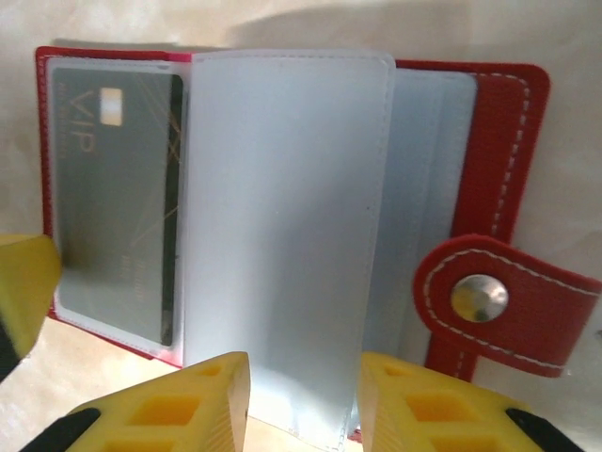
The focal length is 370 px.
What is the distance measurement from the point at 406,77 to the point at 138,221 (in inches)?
3.51

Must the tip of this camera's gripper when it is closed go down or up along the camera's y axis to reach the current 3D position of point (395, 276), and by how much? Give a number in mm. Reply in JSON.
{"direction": "up", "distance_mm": 24}

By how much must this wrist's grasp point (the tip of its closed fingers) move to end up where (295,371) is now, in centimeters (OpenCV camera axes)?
(-0.2, 0.3, 0.8)

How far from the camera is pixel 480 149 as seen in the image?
82mm

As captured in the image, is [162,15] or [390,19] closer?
[390,19]

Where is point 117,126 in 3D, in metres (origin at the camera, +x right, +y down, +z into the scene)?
(-0.057, -0.032, 0.115)

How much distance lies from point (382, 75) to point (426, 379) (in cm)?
6.4

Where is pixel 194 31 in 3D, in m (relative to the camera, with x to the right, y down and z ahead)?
(-0.032, -0.059, 0.110)

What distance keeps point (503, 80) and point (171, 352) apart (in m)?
0.12

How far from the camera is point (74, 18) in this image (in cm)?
12.8

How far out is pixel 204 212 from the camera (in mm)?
103

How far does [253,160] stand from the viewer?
0.305ft

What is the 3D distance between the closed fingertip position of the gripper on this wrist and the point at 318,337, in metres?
0.009

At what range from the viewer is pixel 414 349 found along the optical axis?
98 mm

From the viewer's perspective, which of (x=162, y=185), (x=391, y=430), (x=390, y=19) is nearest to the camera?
(x=391, y=430)

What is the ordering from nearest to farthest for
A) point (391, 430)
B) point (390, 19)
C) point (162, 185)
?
1. point (391, 430)
2. point (390, 19)
3. point (162, 185)

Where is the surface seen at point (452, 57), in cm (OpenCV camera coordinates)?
(3.5, -4.0, 8.4)

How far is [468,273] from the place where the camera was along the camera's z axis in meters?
0.08

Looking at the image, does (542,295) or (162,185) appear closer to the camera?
(542,295)

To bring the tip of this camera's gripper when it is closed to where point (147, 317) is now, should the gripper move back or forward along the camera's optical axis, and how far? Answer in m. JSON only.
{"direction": "forward", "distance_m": 0.031}

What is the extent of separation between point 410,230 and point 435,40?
4.5 cm

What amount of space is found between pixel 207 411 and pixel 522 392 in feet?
0.25

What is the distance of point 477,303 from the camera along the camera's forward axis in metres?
0.08

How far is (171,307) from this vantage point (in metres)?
0.12

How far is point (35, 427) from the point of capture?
0.19m

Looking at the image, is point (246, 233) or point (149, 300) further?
point (149, 300)

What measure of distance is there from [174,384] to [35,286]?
70 millimetres
